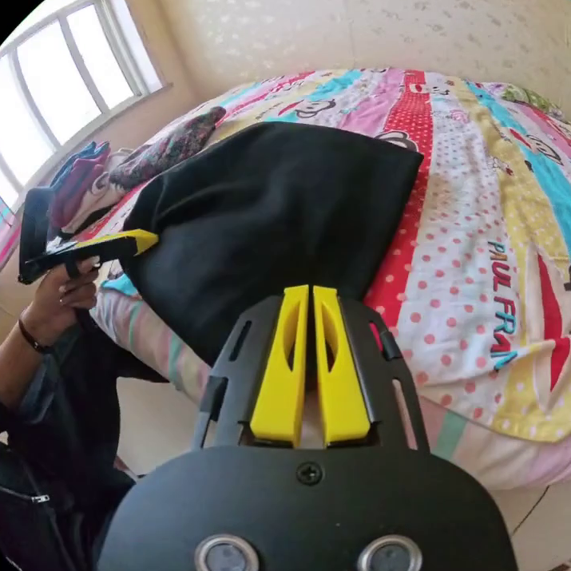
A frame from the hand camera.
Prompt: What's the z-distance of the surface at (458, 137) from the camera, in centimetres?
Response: 29.4 cm.

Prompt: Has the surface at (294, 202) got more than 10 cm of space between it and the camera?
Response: Yes.

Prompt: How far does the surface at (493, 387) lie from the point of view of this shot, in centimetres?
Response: 10.2 cm.

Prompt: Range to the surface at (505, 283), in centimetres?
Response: 13.7 cm.

